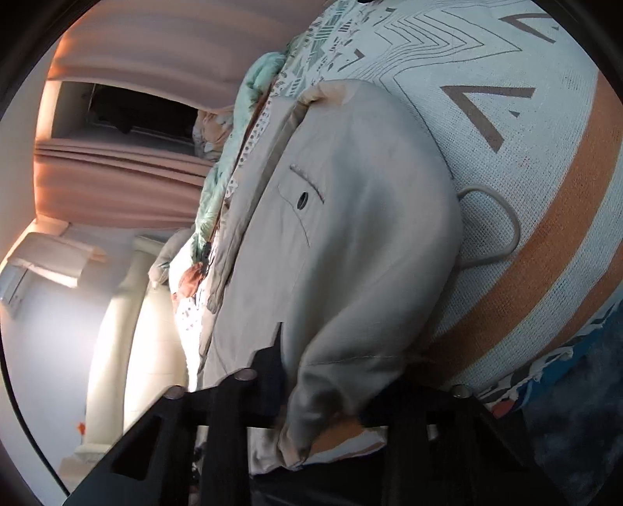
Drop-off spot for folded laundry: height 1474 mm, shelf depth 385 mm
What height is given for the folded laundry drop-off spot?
The height given for the drop-off spot is 1474 mm.

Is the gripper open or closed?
The gripper's jaws look open, with a gap between them.

If I'm looking through this camera, how far away is the crumpled mint-green garment @ <218, 187>? Tell me briefly.
It's about 1137mm away.

Does the point at <172, 397> appear deeper in the image than the point at <264, 277>?
No

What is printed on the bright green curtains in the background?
The curtains are pink, not green, and look plain.

Can you tell how far the point at <134, 240> is from the camera? Tell me briefly.
About 1712mm from the camera.

Of the two, the dark button @ <302, 201> and the point at <131, 387>, which is closest to the camera? Tell me briefly.
Pretty sure it's the dark button @ <302, 201>.

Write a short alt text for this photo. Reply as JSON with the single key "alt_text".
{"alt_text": "Wrist-camera view of a black gripper at a light beige garment lying on a patterned cloth, with pink curtains in the background"}

